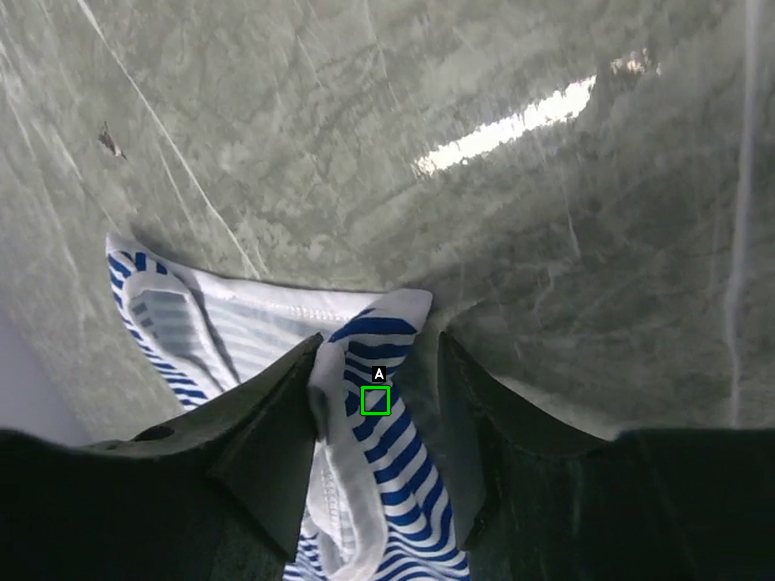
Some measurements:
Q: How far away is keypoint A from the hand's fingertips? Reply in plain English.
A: 18 millimetres.
